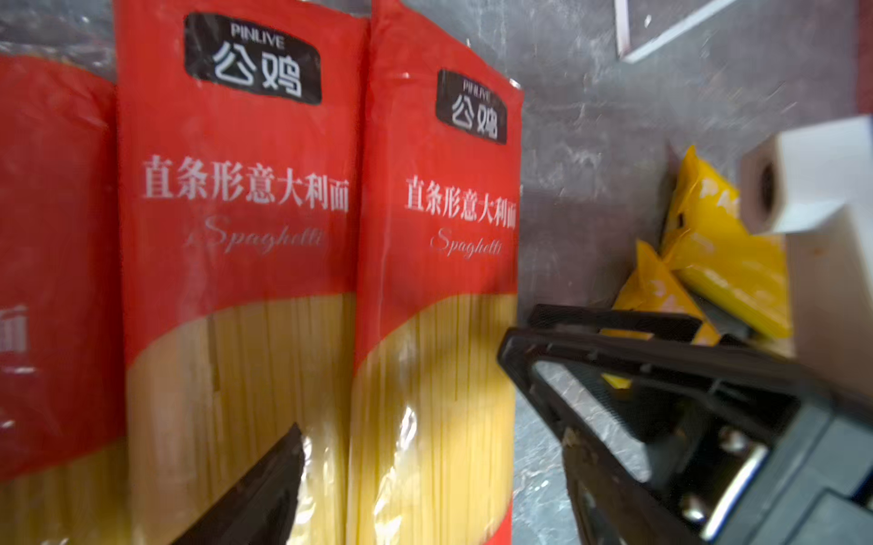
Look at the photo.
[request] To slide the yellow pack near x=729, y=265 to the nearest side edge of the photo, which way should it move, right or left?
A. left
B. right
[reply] B
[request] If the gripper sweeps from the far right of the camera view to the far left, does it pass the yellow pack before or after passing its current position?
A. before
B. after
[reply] A
